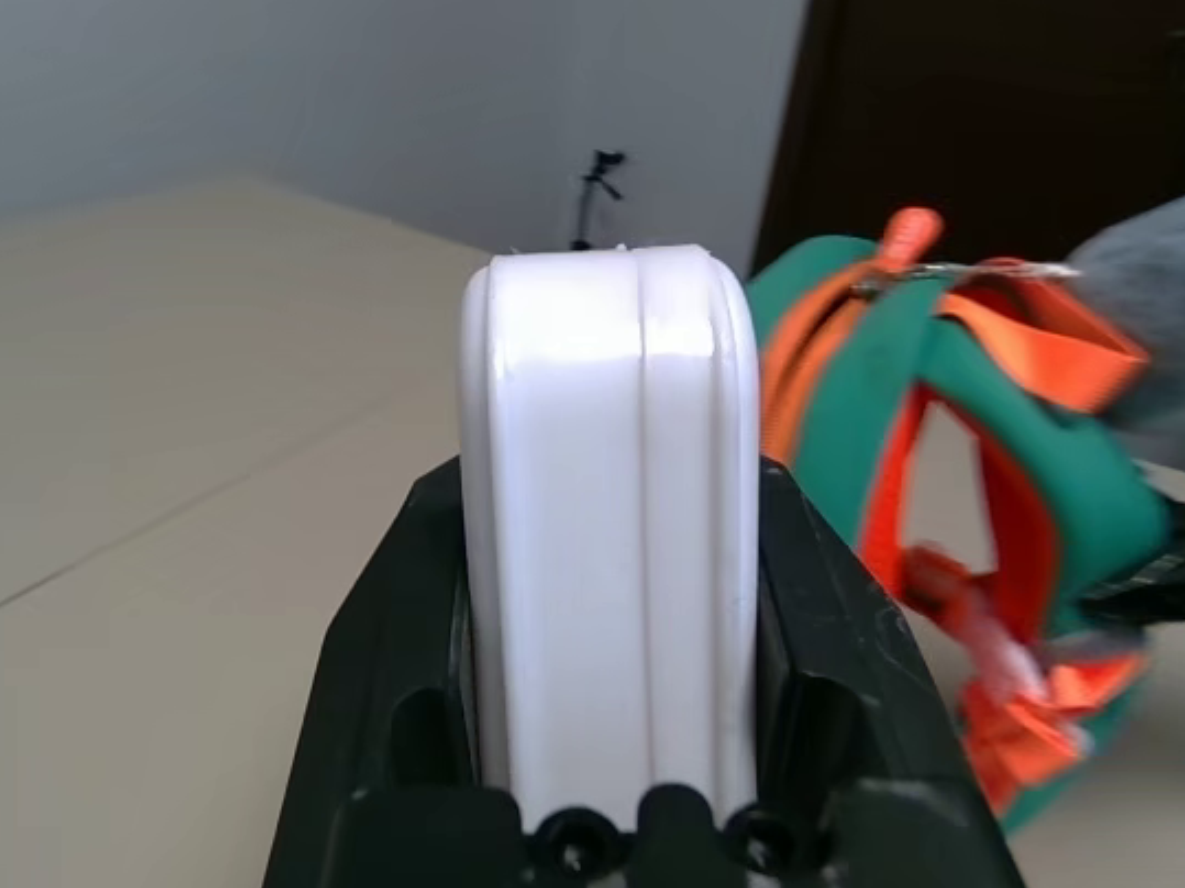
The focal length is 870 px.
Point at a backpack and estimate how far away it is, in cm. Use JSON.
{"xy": [876, 335], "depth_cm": 27.0}
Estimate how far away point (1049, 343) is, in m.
0.267
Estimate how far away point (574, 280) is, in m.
0.098
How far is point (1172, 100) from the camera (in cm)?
198.4
